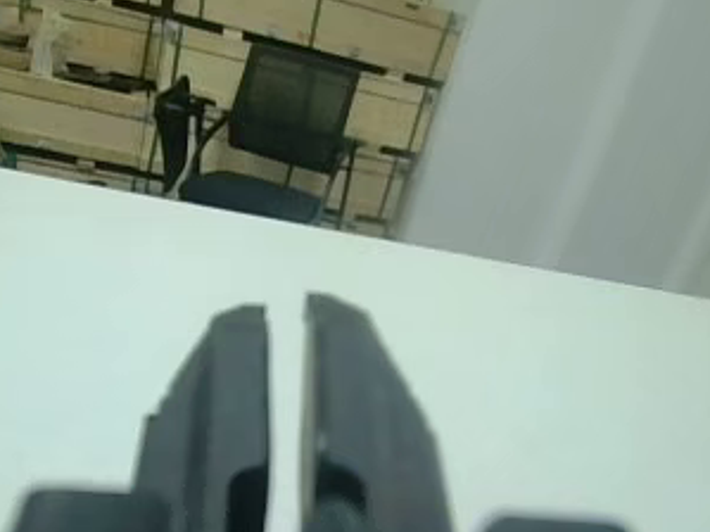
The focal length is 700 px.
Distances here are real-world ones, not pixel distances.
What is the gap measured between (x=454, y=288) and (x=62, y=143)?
88.40 inches

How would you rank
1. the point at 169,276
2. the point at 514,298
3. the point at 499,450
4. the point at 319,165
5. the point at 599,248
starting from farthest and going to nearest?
1. the point at 599,248
2. the point at 319,165
3. the point at 514,298
4. the point at 169,276
5. the point at 499,450

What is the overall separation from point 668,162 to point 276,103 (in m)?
1.643

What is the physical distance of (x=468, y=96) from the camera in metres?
2.832

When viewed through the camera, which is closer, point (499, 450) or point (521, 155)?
point (499, 450)

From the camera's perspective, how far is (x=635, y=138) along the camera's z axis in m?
2.965

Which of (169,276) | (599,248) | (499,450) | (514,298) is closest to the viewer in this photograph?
(499,450)

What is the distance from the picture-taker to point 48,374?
0.924ft

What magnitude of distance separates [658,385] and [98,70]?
262.4 cm

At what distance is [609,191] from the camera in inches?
118.35

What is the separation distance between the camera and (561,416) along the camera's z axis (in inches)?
14.53

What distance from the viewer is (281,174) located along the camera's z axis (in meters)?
2.504

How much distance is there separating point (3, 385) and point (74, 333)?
6.1 centimetres

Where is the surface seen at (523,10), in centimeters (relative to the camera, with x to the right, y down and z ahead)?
(59.9, -90.7, 277.5)

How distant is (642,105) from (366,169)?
3.508ft

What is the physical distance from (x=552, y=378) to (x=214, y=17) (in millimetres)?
2574

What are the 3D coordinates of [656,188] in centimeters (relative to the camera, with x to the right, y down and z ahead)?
(120.6, -29.6, 303.4)

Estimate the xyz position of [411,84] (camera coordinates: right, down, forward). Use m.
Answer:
(0.214, -0.696, 2.905)

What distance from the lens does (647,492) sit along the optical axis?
1.038 feet

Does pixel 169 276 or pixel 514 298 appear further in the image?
pixel 514 298

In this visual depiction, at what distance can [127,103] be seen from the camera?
2472 millimetres

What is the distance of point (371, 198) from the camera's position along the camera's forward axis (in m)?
2.991

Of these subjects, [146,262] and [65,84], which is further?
[65,84]
